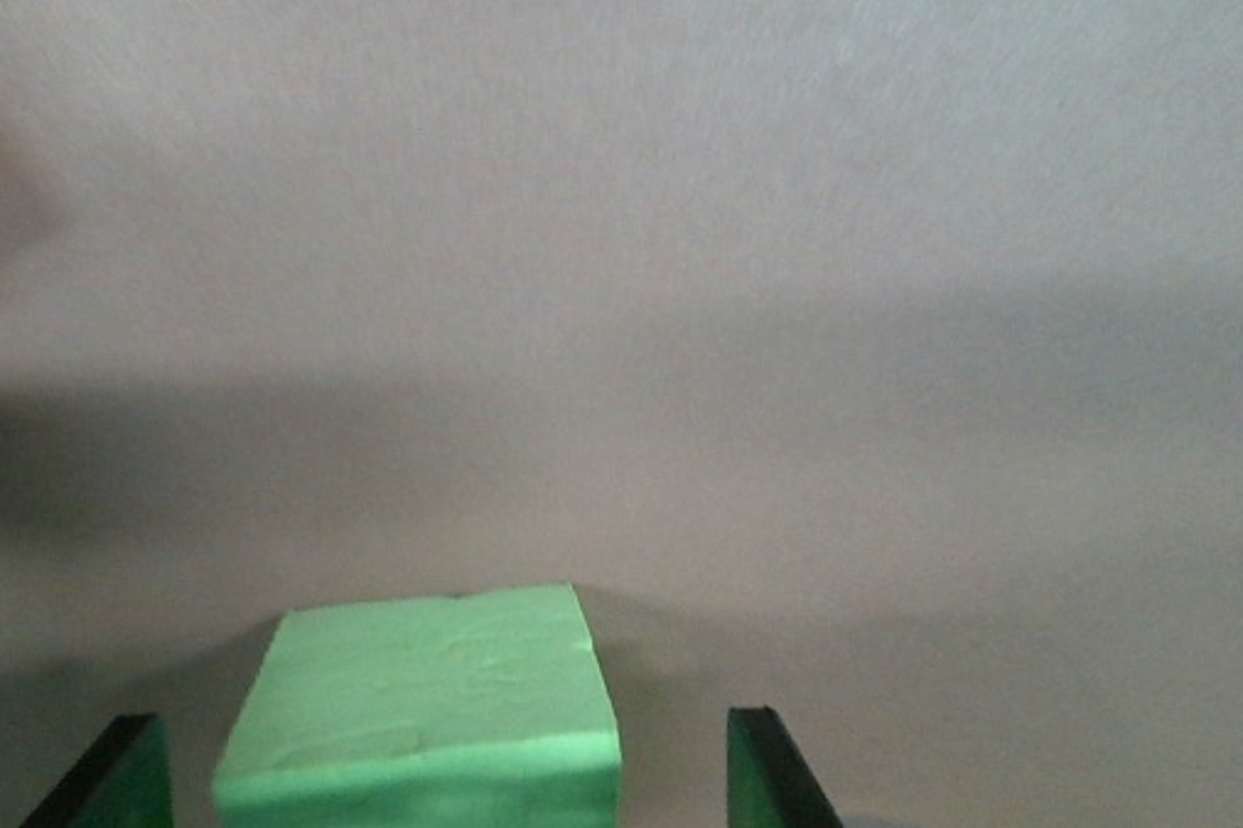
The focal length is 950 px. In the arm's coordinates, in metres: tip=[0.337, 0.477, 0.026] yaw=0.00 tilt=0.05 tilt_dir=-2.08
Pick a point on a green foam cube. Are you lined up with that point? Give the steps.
Green foam cube: at (426, 797)
Going straight down, the gripper lands at: (451, 726)
Gap right in the image ~ -0.001 m
Gap up in the image ~ 0.007 m, after correcting for the viewing angle (in raw pixels, the point is below the landing spot)
Image right, in the arm's axes = (cos(yaw), sin(yaw)) = (cos(0.00), sin(0.00)) = (1.000, 0.000)
Image up, in the arm's axes = (-sin(yaw), cos(yaw)) = (0.000, 1.000)
Move = gap right * image right + gap up * image up = -0.001 * (1.000, 0.000) + 0.007 * (0.000, 1.000) = (-0.001, 0.007) m
Target = tip + move = (0.337, 0.477) + (-0.001, 0.007) = (0.336, 0.484) m
Length of the move = sqrt((-0.001)**2 + 0.007**2) = 0.007 m
Lined up (within 0.02 m)? 0.007 < 0.02, so yes
